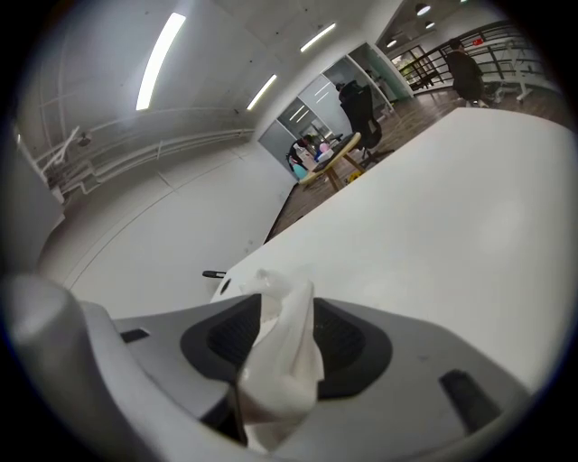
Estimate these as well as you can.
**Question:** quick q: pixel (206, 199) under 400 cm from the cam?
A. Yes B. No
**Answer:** A

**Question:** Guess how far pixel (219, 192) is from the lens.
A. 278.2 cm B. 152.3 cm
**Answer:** A

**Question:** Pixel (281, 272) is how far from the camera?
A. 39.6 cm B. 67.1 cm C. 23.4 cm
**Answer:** C

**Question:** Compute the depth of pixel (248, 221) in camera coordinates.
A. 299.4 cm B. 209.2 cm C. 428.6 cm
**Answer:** A

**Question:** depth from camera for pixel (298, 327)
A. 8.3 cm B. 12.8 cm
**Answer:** B

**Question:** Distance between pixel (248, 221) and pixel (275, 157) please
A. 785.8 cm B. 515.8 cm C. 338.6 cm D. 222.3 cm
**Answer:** C

